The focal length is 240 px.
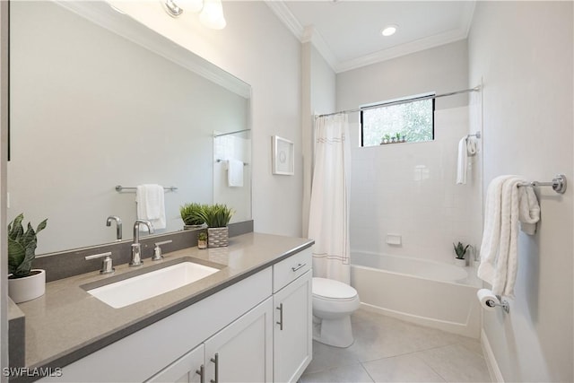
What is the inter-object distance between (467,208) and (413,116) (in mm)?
1185

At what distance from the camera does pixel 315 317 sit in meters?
2.04

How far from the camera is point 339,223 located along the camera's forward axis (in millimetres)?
2361

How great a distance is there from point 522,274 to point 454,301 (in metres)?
1.09

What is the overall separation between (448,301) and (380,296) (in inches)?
21.4

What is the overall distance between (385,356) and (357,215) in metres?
1.65

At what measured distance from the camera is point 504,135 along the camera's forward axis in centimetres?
139

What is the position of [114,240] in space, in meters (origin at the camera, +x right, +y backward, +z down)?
(-0.76, -1.06, 0.22)

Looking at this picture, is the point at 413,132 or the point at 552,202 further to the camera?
the point at 413,132

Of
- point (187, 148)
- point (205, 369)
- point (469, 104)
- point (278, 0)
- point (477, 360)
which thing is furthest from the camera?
point (469, 104)

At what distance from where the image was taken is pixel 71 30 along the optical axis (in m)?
0.96

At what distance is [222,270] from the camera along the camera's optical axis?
0.98m

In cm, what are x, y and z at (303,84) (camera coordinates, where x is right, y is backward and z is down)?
(17, -252, -112)

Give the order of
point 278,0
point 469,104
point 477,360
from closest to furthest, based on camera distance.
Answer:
point 477,360 → point 278,0 → point 469,104

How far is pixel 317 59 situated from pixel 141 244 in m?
2.51

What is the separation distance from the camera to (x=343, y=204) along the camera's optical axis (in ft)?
7.80

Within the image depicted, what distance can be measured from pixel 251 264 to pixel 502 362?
157cm

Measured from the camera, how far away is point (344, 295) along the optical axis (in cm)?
179

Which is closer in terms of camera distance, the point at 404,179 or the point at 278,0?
the point at 278,0

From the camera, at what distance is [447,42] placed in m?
2.57

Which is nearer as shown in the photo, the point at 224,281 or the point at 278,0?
the point at 224,281

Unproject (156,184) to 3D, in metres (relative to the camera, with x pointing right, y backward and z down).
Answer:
(-0.67, -1.24, -0.04)

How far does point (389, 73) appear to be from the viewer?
287 centimetres
